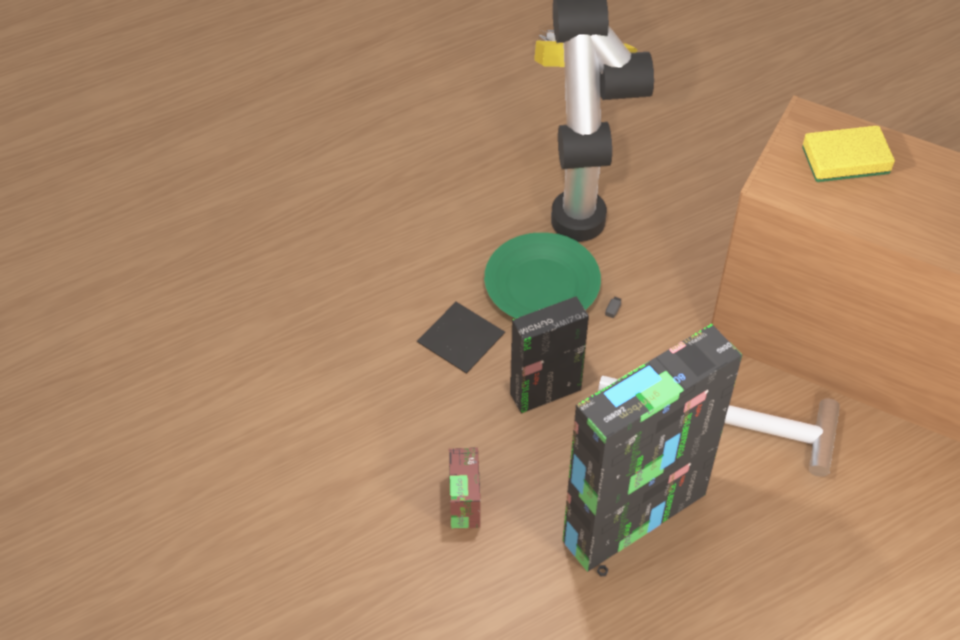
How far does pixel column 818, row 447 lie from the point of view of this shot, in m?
1.84 metres

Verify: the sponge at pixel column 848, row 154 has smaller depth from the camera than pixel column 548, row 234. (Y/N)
Y

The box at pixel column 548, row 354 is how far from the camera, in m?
1.81 metres

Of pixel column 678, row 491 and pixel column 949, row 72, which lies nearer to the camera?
pixel column 678, row 491

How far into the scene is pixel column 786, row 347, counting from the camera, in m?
1.90 metres

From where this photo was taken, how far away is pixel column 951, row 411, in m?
1.83 metres

